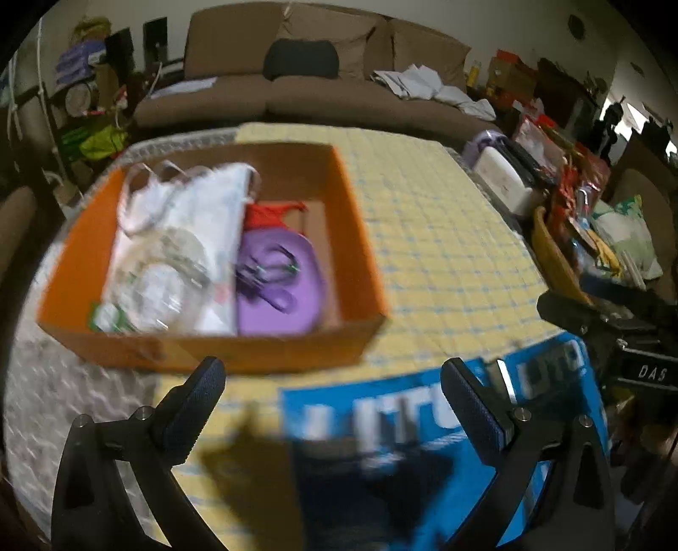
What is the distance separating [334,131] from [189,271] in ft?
1.792

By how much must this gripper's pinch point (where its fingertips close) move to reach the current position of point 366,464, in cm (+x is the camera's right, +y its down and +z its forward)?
(2.2, 8.6, 1.2)

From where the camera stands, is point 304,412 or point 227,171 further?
point 227,171

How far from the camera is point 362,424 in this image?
16.1 centimetres

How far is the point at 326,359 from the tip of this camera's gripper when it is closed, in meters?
0.086

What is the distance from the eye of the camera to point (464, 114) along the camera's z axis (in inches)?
43.01

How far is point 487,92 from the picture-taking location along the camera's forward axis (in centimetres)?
139.5

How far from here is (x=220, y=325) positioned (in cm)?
20.3

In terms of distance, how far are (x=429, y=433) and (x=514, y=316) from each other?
253 mm

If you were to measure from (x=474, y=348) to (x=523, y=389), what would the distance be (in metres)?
0.093

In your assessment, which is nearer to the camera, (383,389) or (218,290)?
(383,389)

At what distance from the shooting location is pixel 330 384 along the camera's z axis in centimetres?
23.0

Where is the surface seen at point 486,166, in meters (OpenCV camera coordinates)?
(0.362, -0.276, 0.499)

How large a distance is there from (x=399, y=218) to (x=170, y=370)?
1.215 feet

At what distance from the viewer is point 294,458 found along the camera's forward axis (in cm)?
14.1

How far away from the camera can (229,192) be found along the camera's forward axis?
0.267 m

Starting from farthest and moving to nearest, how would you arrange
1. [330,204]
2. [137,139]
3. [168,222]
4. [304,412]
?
1. [137,139]
2. [330,204]
3. [168,222]
4. [304,412]

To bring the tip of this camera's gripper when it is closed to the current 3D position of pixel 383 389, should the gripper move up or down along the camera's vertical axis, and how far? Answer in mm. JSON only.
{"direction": "down", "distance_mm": 44}

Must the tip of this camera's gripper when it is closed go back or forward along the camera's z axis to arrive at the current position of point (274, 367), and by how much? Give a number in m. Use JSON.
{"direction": "forward", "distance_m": 0.082}

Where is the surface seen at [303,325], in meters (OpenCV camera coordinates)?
(-0.030, 0.042, 0.255)

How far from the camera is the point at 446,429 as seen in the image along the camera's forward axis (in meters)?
0.162

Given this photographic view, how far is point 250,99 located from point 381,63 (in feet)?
2.966

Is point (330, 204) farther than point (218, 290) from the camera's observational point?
Yes

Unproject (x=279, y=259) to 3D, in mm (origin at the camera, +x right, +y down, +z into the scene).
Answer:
(-61, -27, 292)

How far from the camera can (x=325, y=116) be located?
3.226ft

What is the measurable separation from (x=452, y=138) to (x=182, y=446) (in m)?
1.517

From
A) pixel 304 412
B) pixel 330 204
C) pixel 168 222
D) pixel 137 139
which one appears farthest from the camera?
pixel 137 139
